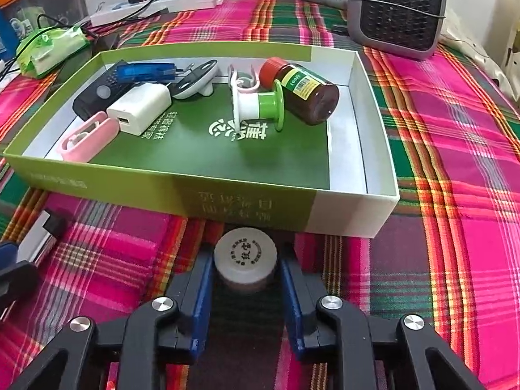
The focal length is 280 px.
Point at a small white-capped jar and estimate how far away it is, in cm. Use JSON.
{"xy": [246, 257], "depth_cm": 10.8}
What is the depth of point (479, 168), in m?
0.151
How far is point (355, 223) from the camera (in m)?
0.117
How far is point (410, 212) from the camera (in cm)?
13.4
